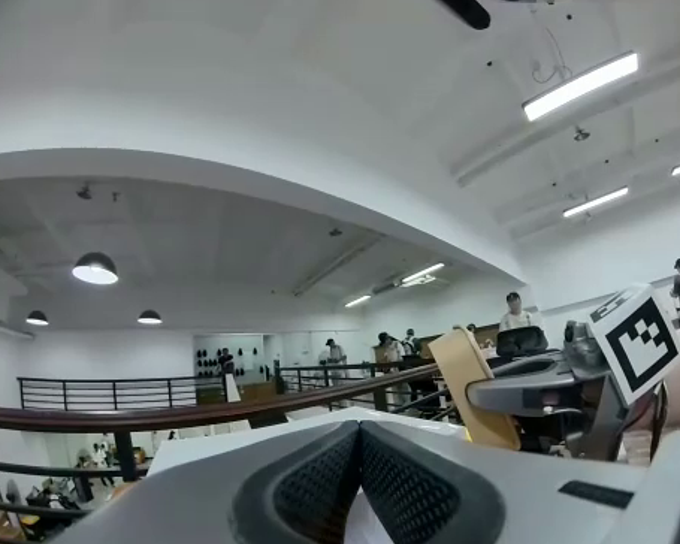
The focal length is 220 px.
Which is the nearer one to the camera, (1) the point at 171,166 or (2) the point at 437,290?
(1) the point at 171,166

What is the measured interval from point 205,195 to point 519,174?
476.5 cm

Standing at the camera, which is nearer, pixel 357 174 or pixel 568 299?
pixel 357 174

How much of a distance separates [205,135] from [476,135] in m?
3.072

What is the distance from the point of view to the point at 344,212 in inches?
62.85

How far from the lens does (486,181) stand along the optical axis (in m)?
3.217

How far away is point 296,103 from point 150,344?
5932mm

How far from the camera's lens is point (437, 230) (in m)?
2.103

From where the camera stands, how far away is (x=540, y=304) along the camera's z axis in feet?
12.474

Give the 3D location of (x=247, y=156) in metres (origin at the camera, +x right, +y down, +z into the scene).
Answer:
(-0.512, -0.650, 1.183)

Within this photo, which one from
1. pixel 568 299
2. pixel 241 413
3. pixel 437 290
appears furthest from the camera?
pixel 437 290

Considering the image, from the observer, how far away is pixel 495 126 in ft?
7.765

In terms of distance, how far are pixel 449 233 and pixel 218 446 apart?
2493 millimetres

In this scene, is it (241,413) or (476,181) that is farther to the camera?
(476,181)

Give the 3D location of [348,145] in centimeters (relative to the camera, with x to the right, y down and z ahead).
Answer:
(6.1, -105.1, 179.9)

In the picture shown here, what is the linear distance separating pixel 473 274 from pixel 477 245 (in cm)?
312.5

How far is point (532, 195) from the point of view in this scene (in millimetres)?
3432

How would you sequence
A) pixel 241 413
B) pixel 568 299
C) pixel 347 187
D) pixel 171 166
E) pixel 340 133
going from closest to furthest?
pixel 241 413
pixel 171 166
pixel 347 187
pixel 340 133
pixel 568 299

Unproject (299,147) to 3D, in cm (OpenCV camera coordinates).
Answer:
(-27.4, -83.7, 145.3)

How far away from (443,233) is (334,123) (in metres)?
1.441

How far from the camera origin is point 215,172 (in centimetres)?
111.1

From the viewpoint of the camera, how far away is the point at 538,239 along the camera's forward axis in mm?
4057

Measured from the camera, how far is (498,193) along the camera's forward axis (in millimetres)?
3463
